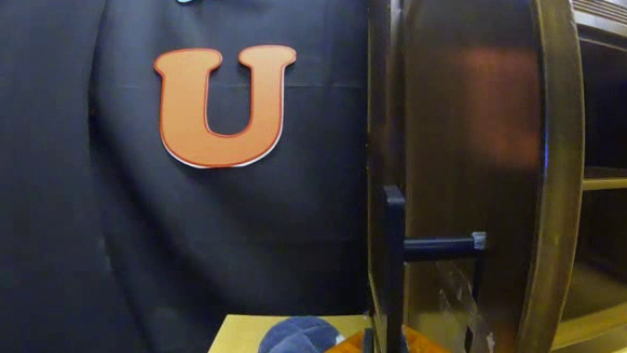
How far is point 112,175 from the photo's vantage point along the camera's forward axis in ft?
2.066

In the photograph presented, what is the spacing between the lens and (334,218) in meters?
0.713

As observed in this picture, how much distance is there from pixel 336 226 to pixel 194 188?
305 millimetres

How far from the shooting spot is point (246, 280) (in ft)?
2.328

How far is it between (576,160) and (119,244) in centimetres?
75.9

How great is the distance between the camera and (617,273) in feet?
1.598

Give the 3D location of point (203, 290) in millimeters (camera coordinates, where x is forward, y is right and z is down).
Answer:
(700, -254, 279)

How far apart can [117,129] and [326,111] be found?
1.439 feet

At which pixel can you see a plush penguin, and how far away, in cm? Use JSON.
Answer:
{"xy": [291, 341], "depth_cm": 28.2}

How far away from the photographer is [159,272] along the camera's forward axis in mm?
675

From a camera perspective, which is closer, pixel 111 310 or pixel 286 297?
pixel 111 310

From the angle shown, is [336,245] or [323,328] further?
[336,245]

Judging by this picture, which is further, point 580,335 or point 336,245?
point 336,245

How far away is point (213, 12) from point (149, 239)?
551 mm

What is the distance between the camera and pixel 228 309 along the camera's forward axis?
0.713 metres

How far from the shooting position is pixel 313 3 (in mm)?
676

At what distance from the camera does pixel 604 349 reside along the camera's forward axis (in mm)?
368

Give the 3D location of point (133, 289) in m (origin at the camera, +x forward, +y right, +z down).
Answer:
(0.647, -0.408, 0.269)
